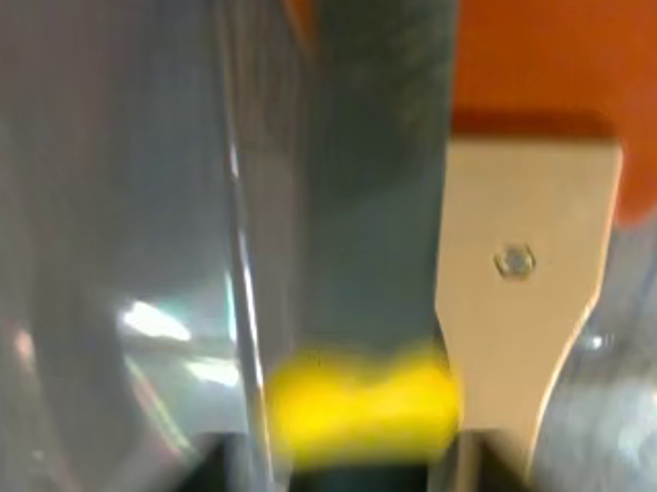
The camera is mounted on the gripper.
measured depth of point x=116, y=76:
5.6 in
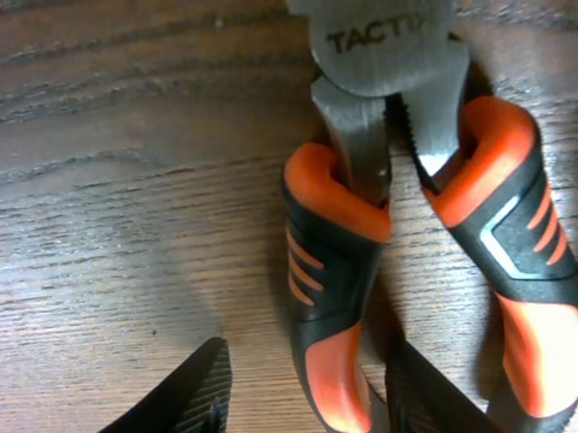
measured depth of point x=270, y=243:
3.2 in
